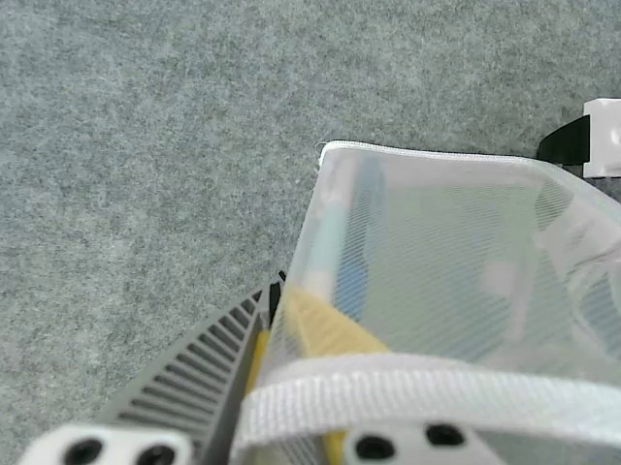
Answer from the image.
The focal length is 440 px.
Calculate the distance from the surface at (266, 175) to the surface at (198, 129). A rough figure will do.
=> approximately 5 centimetres
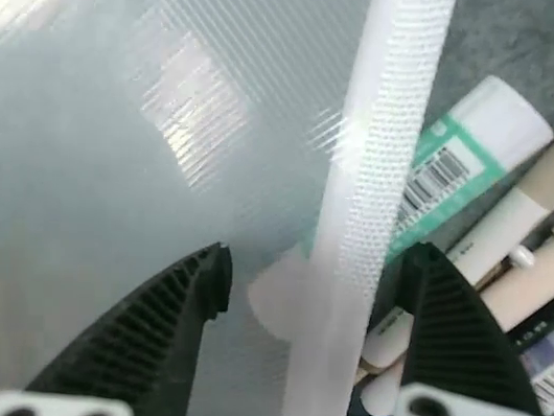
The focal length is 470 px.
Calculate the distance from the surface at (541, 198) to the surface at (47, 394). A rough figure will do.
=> approximately 11 centimetres
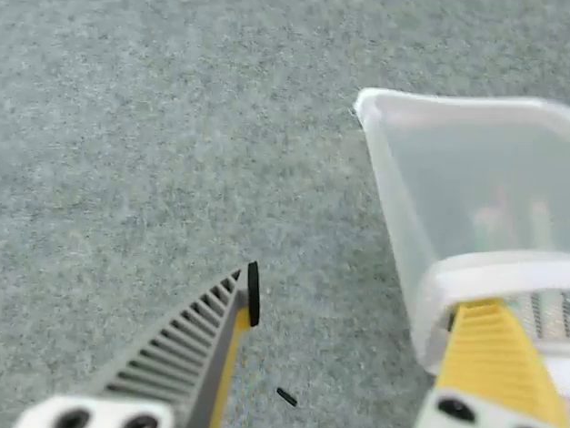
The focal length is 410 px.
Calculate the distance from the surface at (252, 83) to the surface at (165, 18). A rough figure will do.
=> approximately 9 centimetres
